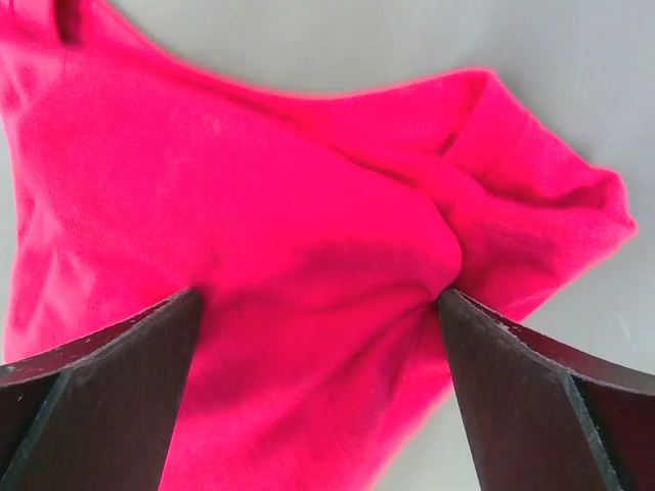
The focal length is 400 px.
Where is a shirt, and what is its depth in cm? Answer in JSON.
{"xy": [307, 235], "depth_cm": 13.7}
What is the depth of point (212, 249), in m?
0.142
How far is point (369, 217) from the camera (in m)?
0.135
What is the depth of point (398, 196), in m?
0.135
